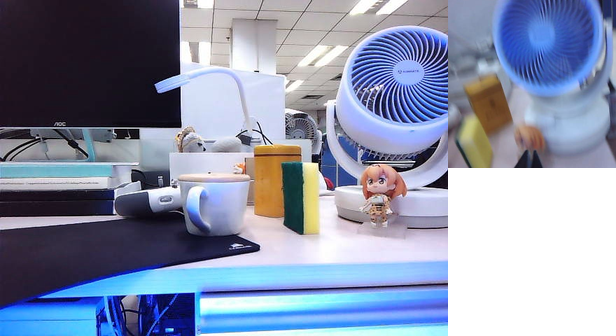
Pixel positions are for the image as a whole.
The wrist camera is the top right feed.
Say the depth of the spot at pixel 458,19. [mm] 783 millimetres.
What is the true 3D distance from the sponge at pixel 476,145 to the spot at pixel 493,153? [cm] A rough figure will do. 10 centimetres.
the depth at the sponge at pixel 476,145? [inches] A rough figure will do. 14 inches.
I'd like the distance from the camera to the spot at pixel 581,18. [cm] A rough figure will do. 28 centimetres.
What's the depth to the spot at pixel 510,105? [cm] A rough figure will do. 63 centimetres.
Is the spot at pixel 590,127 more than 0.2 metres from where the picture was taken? Yes.
